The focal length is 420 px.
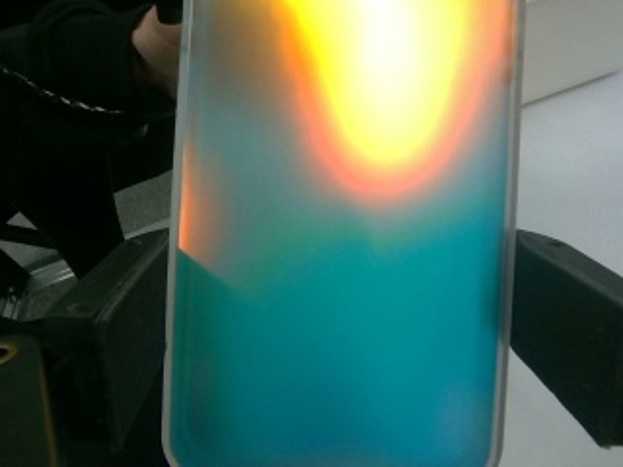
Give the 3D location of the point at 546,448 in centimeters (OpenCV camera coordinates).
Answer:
(10.9, 10.0, 19.9)

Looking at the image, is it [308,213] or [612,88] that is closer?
[308,213]

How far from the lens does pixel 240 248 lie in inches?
3.08

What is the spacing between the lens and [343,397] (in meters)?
0.078

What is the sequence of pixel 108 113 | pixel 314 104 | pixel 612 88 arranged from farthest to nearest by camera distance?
1. pixel 612 88
2. pixel 108 113
3. pixel 314 104

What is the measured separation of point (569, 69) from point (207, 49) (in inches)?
14.45

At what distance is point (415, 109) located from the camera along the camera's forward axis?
0.257 feet

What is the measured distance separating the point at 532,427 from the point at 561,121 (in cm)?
25.3

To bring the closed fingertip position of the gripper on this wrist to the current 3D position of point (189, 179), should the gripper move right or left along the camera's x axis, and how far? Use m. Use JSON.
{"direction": "left", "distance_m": 0.028}

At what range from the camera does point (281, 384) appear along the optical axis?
7.8 centimetres

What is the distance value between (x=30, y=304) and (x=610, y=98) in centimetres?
197.9

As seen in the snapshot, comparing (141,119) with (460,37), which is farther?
(141,119)

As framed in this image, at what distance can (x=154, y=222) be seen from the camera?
71.50 inches

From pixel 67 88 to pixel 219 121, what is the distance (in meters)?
0.266

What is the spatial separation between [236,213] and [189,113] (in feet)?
0.069

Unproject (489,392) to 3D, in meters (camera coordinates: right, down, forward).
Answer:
(0.033, 0.030, 0.080)

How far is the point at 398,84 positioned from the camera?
7.8 cm

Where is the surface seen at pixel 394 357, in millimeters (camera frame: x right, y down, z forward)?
(15, 23, 78)

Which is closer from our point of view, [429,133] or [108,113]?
[429,133]

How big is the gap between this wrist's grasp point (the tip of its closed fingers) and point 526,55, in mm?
300

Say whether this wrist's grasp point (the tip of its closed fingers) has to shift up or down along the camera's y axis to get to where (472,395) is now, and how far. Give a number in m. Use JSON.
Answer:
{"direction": "down", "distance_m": 0.024}

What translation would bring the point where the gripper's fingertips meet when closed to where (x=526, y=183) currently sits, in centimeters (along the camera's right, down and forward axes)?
(15.2, -4.3, 20.1)

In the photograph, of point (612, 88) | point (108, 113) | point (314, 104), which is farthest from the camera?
point (612, 88)

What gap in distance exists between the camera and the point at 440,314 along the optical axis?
7.9 centimetres

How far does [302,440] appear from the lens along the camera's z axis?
0.078 meters

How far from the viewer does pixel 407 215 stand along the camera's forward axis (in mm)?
78
